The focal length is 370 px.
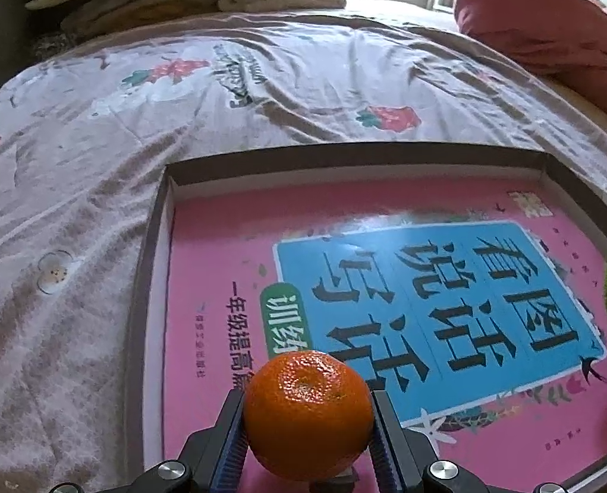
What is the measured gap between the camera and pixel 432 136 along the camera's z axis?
1.062 ft

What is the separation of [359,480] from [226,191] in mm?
186

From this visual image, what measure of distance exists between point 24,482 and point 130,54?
0.622m

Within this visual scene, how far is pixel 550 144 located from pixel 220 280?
0.376 meters

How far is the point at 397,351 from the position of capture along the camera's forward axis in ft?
0.503

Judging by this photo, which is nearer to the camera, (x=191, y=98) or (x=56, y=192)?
(x=56, y=192)

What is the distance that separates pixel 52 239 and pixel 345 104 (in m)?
0.289

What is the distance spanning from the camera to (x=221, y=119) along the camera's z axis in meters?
0.319

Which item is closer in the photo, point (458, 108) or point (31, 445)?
point (31, 445)

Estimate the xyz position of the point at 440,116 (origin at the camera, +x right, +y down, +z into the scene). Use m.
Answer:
(0.142, -0.142, 0.355)

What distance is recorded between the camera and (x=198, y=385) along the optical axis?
0.141m

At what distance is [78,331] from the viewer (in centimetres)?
15.8

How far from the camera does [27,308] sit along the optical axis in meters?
0.162

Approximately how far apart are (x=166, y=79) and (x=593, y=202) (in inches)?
18.28

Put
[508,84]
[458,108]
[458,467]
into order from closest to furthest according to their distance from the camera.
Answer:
[458,467] < [458,108] < [508,84]

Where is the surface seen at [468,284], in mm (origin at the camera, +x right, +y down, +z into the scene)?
(89, 18, 183)

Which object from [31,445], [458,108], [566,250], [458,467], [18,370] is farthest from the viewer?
[458,108]

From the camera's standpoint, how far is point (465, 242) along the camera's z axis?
0.683 feet

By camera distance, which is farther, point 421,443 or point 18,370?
point 18,370

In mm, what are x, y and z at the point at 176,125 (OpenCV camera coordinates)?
(-114, -114, 311)

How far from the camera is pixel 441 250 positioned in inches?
7.93

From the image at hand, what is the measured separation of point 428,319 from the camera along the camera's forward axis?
0.166 metres

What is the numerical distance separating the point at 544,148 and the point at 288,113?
27.6cm
